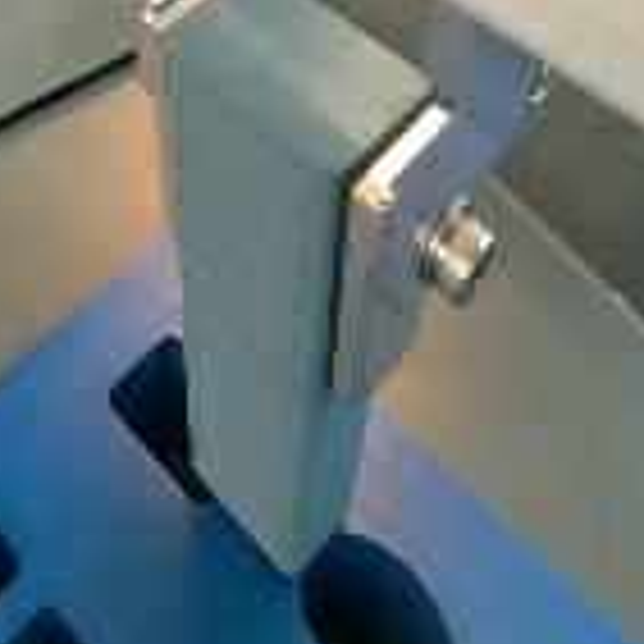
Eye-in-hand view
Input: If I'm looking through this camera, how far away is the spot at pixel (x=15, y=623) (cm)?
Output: Around 16.9 centimeters.
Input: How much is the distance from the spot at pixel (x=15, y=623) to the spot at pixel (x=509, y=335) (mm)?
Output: Around 218 millimeters, point to point.
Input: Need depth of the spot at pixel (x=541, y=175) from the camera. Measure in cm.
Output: It's about 35.0 centimeters away.
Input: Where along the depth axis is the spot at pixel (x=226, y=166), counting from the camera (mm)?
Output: It's roughly 122 millimeters from the lens.
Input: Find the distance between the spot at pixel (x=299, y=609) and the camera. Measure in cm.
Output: Somewhere near 18.3 centimeters.
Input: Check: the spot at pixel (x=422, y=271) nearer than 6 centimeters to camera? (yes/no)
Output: no
